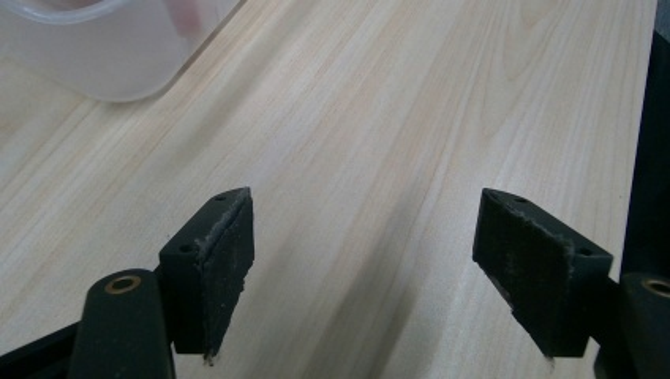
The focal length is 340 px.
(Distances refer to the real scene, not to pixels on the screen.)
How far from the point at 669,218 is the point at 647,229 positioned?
1.8cm

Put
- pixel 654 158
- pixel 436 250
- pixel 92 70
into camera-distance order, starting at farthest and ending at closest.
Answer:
pixel 654 158 → pixel 436 250 → pixel 92 70

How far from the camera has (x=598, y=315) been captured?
0.068 metres

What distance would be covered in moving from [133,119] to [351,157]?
0.297 ft

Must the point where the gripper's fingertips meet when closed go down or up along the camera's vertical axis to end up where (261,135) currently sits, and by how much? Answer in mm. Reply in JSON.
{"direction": "up", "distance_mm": 30}

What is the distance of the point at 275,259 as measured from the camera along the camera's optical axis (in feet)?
0.413

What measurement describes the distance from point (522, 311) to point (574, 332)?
0.012 meters

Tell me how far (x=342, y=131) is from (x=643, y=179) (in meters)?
0.235

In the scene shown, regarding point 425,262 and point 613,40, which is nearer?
point 425,262

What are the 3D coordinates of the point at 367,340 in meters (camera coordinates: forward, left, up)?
(0.120, -0.011, -0.053)

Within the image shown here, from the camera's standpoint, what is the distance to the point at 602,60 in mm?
186

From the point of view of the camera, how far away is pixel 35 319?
0.361 ft

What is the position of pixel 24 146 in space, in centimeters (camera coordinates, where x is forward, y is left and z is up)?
(12.9, 11.8, 1.7)

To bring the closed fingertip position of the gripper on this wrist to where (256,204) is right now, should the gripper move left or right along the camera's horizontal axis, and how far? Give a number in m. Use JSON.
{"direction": "left", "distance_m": 0.040}

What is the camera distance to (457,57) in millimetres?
173

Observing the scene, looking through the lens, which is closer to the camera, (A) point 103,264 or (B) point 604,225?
(A) point 103,264

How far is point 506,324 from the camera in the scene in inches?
5.03

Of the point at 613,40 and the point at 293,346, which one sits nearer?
the point at 293,346

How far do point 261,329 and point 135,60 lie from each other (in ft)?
0.332

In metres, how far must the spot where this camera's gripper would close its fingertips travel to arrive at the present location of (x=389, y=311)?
0.040

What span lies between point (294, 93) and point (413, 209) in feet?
0.237

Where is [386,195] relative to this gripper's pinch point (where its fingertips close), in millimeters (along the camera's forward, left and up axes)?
(27, -11, 5)

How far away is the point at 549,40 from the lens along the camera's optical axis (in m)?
0.186

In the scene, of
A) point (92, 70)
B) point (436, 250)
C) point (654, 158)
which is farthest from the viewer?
point (654, 158)

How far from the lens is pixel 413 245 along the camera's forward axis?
13.4 cm

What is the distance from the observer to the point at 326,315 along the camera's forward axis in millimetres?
121

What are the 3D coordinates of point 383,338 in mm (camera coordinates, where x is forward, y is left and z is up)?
(121, -17, -53)
